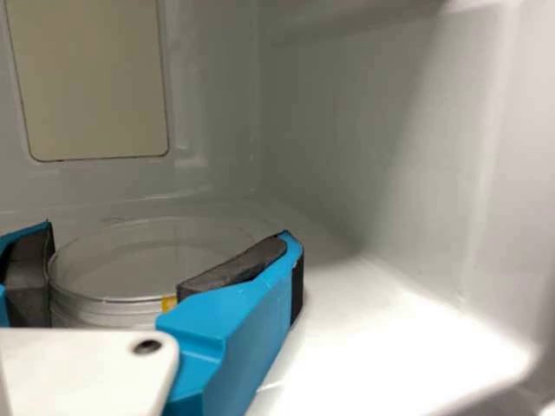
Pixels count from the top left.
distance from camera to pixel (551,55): 12.3 cm
